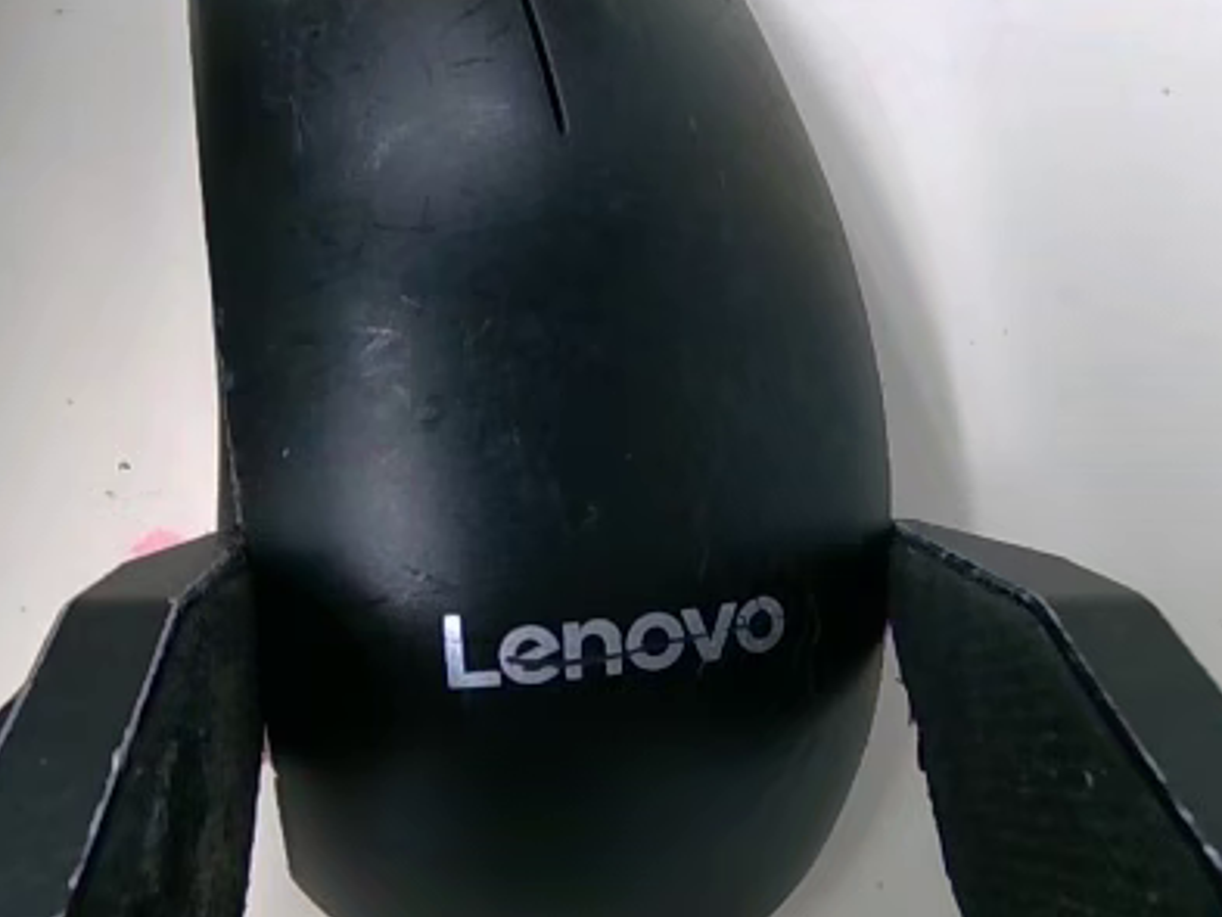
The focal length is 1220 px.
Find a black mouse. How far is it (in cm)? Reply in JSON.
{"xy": [561, 455], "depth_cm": 9.6}
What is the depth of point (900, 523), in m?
0.11
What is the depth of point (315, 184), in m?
0.11
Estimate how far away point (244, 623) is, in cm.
9.6
